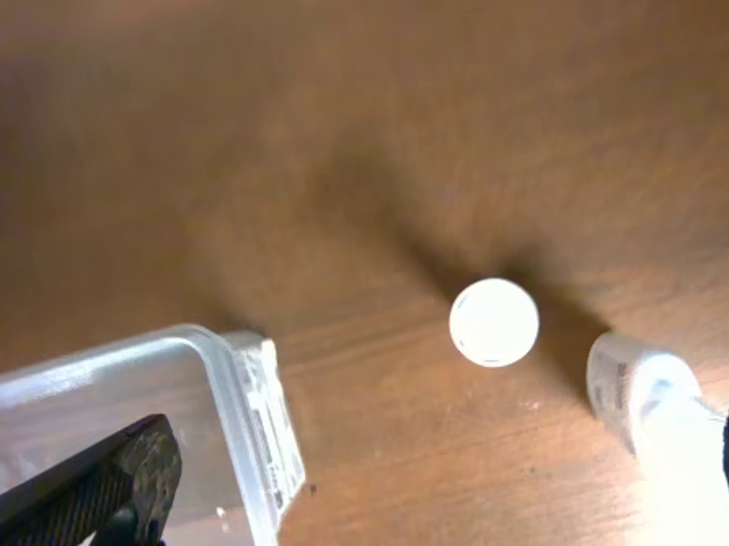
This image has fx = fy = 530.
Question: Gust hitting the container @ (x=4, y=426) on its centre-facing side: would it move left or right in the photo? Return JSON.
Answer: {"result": "left"}

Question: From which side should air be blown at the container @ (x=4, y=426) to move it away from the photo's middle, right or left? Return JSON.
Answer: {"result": "right"}

